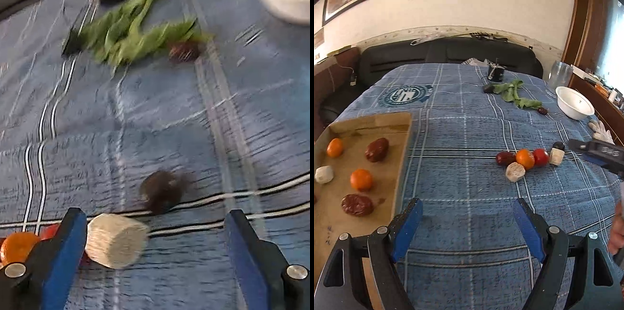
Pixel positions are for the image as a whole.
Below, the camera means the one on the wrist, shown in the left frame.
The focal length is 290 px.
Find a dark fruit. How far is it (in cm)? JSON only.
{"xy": [161, 186], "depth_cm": 16.7}
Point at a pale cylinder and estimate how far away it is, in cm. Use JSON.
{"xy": [117, 239], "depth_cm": 14.6}
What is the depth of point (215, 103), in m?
0.202
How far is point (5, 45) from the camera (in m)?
0.499
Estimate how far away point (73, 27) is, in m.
0.407
